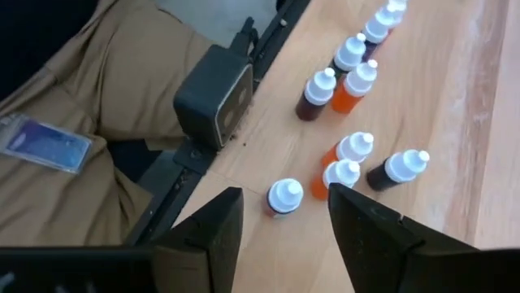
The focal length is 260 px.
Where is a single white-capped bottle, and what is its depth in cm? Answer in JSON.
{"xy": [284, 197], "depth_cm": 13.4}
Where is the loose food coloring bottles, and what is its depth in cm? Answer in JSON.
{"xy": [355, 146], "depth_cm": 14.8}
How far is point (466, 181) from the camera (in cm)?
19.4
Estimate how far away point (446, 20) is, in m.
0.26
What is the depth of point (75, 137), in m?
0.30
